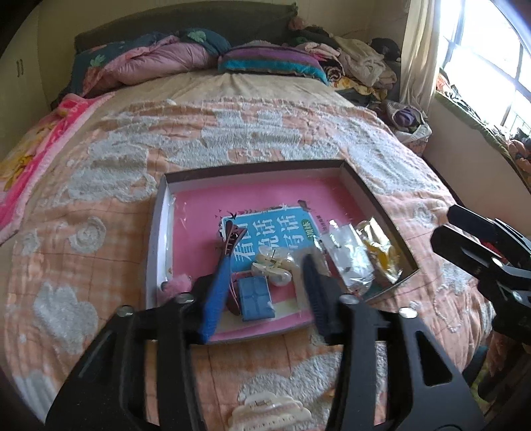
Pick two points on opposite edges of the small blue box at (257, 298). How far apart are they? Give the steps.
True size ≈ 2.9 cm
Edges: (239, 301), (270, 296)
Size in pixels = √((270 - 239)² + (301 - 296)²) = 31 px
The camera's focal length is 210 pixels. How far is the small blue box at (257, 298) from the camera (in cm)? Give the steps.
Depth = focal length · true size / size in pixels = 210 · 2.9 / 31 = 19.6 cm
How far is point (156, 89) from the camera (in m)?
0.716
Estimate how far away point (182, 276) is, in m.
0.180
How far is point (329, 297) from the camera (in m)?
0.078
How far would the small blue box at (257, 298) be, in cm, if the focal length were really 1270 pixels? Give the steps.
Depth = focal length · true size / size in pixels = 1270 · 2.9 / 31 = 118.8 cm
